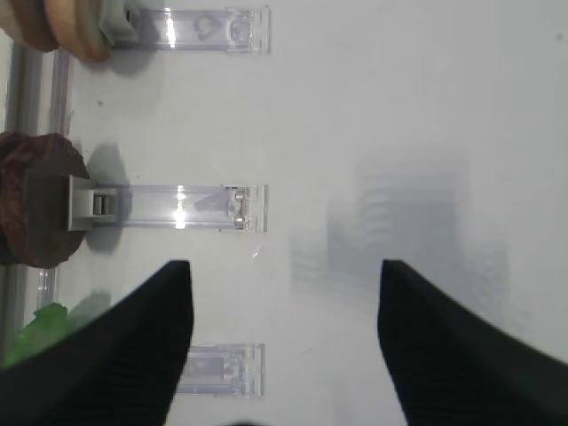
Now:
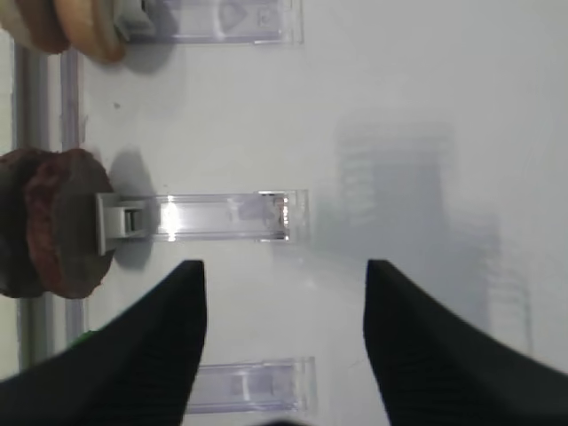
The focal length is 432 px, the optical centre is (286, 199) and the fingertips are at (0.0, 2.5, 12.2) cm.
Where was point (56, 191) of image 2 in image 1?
[29, 166]
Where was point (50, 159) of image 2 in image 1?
[30, 140]
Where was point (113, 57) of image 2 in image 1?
[96, 57]
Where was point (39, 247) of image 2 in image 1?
[9, 213]
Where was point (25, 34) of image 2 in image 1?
[17, 31]
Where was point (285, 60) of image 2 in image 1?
[253, 67]
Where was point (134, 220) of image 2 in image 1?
[105, 205]
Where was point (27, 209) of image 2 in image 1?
[2, 180]
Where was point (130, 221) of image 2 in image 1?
[101, 205]
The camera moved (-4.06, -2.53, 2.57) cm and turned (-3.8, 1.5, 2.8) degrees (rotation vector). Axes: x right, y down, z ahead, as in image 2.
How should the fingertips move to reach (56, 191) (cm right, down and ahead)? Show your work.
Same point in image 1: (29, 166)
Lens distortion: small
With the camera's turn undone = (29, 166) rotated by (3.8, -1.5, -2.8) degrees = (10, 149)
Disparity in x = 10 − 56 = -46 px
Pixels from centre = 10 − 286 = -276 px
Depth = (focal length × move right − pixels from centre × move ahead) / disparity = (432 × (-4.06) − (-276) × 2.57) / (-46) = (-1753.92 − (-709.32)) / (-46) = -1044.6 / (-46) = 22.7 cm
Right of the camera = (x − centre x) × depth / focal length = (56 − 286) × 22.7 / 432 = -12.1 cm
Down from the camera = (y − centre y) × depth / focal length = (191 − 199) × 22.7 / 432 = -0.4 cm
From the fingertips = (right, down, depth) − fingertips = (-12.1, -0.4, 22.7) − (0.0, 2.5, 12.2) = (-12.1, -2.9, 10.5) cm
Between the fingers? no
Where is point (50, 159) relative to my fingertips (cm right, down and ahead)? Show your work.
Same point in image 1: (30, 140)
Lens distortion: small
With the camera's turn undone = (30, 140) rotated by (3.8, -1.5, -2.8) degrees = (8, 123)
Disparity in x = 8 − 50 = -42 px
Pixels from centre = 8 − 286 = -278 px
Depth = (focal length × move right − pixels from centre × move ahead) / disparity = (432 × (-4.06) − (-278) × 2.57) / (-42) = (-1753.92 − (-714.46)) / (-42) = -1039.46 / (-42) = 24.7 cm
Right of the camera = (x − centre x) × depth / focal length = (50 − 286) × 24.7 / 432 = -13.5 cm
Down from the camera = (y − centre y) × depth / focal length = (159 − 199) × 24.7 / 432 = -2.3 cm
From the fingertips = (right, down, depth) − fingertips = (-13.5, -2.3, 24.7) − (0.0, 2.5, 12.2) = (-13.5, -4.8, 12.5) cm
Between the fingers? no
